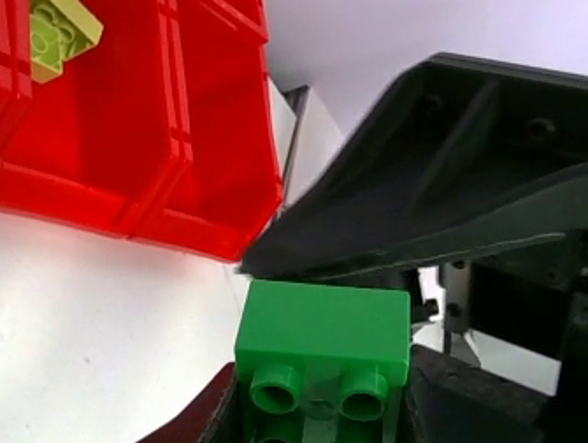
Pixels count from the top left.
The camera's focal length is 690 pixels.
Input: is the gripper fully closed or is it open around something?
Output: open around something
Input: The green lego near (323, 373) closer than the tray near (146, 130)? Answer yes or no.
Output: yes
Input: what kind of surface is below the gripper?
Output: it's a plain white, flat surface.
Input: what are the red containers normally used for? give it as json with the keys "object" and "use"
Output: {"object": "red containers", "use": "storing and sorting small items"}
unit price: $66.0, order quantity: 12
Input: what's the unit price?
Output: $66.0
